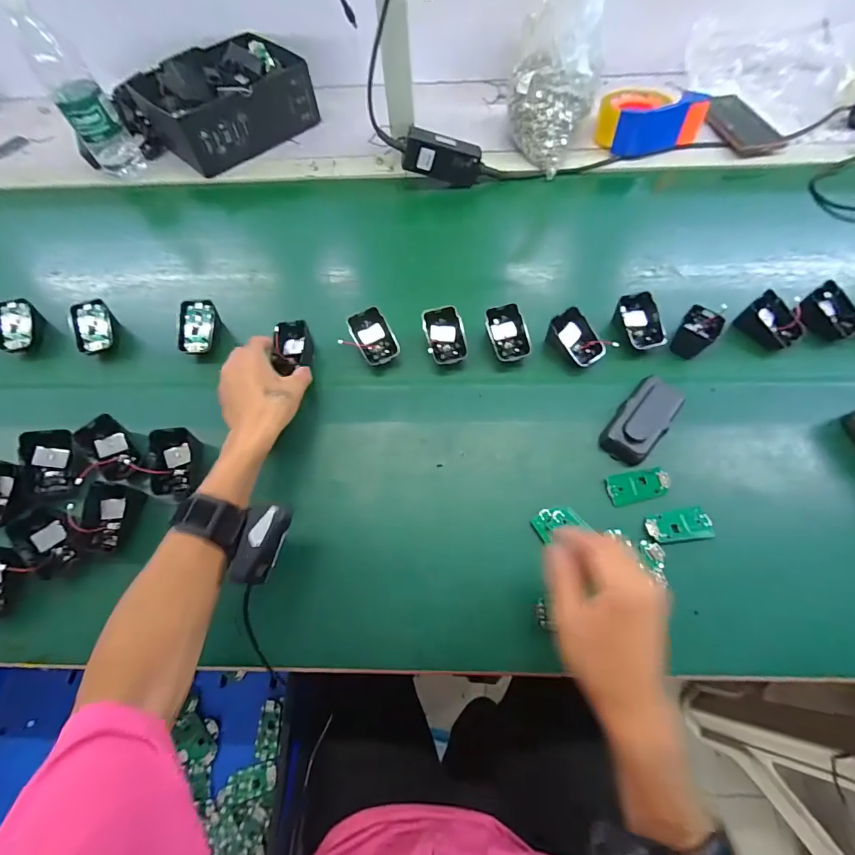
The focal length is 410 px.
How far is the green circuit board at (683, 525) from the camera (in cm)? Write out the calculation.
Opposite edges: (645, 530), (712, 521)
Real span ≈ 6.7 cm
Span in the image = √((712 - 645)² + (530 - 521)²) = 68 px
Distance from the camera = focal length · real span / span in the image = 410 · 6.7 / 68 = 40.4 cm
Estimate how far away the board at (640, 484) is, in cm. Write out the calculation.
Opposite edges: (606, 493), (669, 478)
Real span ≈ 6.8 cm
Span in the image = √((669 - 606)² + (493 - 478)²) = 65 px
Distance from the camera = focal length · real span / span in the image = 410 · 6.8 / 65 = 42.9 cm
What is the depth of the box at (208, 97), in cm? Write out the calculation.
Opposite edges: (154, 135), (306, 61)
Real span ≈ 28.9 cm
Span in the image = √((306 - 154)² + (135 - 61)²) = 169 px
Distance from the camera = focal length · real span / span in the image = 410 · 28.9 / 169 = 70.1 cm
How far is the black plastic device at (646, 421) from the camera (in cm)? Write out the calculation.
Opposite edges: (668, 383), (615, 459)
Real span ≈ 10.1 cm
Span in the image = √((668 - 615)² + (459 - 383)²) = 93 px
Distance from the camera = focal length · real span / span in the image = 410 · 10.1 / 93 = 44.5 cm
